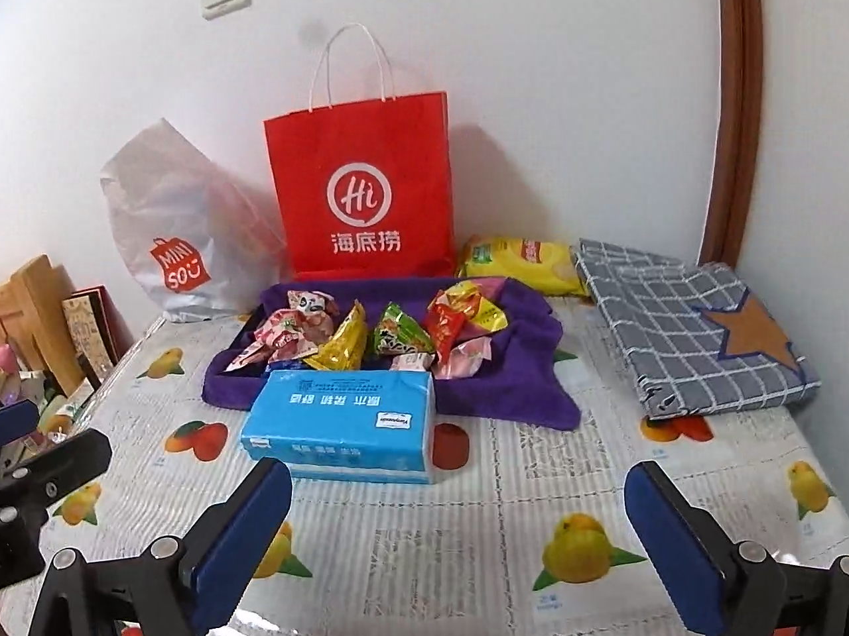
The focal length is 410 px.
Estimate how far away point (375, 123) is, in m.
0.416
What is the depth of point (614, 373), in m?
0.422
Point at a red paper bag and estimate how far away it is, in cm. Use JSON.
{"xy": [359, 173], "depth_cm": 45.4}
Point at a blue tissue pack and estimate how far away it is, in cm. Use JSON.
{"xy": [363, 427], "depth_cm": 29.8}
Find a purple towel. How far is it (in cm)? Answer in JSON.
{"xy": [518, 385], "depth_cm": 36.7}
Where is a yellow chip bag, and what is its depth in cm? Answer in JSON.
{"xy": [540, 265], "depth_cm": 55.2}
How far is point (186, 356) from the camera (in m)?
0.470
